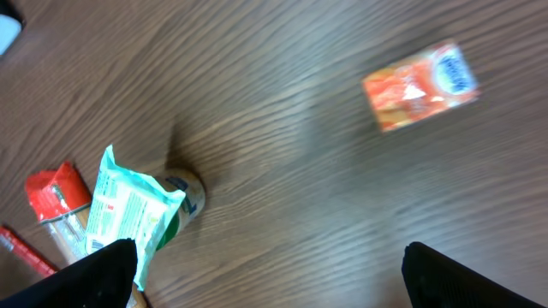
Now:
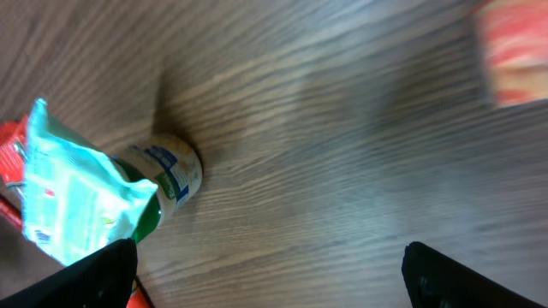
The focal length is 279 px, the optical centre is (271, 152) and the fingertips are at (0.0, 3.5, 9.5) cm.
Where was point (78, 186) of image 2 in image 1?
[134, 199]
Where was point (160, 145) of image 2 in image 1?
[175, 175]
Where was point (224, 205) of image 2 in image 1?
[223, 219]
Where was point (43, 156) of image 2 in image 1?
[111, 181]
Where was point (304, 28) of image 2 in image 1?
[270, 92]
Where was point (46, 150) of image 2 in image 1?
[114, 177]
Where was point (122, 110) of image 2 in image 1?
[142, 153]
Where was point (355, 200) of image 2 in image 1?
[316, 203]
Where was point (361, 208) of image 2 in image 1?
[321, 208]
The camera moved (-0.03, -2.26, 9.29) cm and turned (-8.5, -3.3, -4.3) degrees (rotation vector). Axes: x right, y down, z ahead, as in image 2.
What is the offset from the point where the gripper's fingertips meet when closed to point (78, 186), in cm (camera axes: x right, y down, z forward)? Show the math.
In image 1: (134, 199)
Lens distortion: small
With the camera's turn undone = (134, 199) rotated by (8.5, 3.3, 4.3) degrees = (153, 147)
Shift in x = 153 - 78 = 75 px
Pixels from centre = 153 - 271 = -118 px
Depth = (focal length · move right - pixels from centre · move ahead) / shift = (279 · (-0.03) - (-118) · 9.29) / 75 = (-8.37 - (-1096.22)) / 75 = 1087.85 / 75 = 14.5 cm
Right of the camera ≈ -10.2 cm
Down from the camera ≈ 1.8 cm
From the fingertips = (right, down, depth) - fingertips = (-10.2, 1.8, 14.5) - (0.0, 3.5, 9.5) = (-10.2, -1.7, 5.0) cm
Would the fingertips close on that exact spot? no
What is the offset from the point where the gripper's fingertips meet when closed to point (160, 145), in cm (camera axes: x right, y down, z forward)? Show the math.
In image 1: (175, 175)
Lens distortion: small
With the camera's turn undone = (175, 175) rotated by (8.5, 3.3, 4.3) degrees = (193, 127)
Shift in x = 193 - 160 = 33 px
Pixels from centre = 193 - 271 = -78 px
Depth = (focal length · move right - pixels from centre · move ahead) / shift = (279 · (-0.03) - (-78) · 9.29) / 33 = (-8.37 - (-724.62)) / 33 = 716.25 / 33 = 21.7 cm
Right of the camera = (x - centre x) · depth / focal length = (160 - 271) · 21.7 / 279 = -8.6 cm
Down from the camera = (y - centre y) · depth / focal length = (145 - 152) · 21.7 / 279 = -0.5 cm
From the fingertips = (right, down, depth) - fingertips = (-8.6, -0.5, 21.7) - (0.0, 3.5, 9.5) = (-8.6, -4.0, 12.2) cm
Would the fingertips close on that exact spot? no
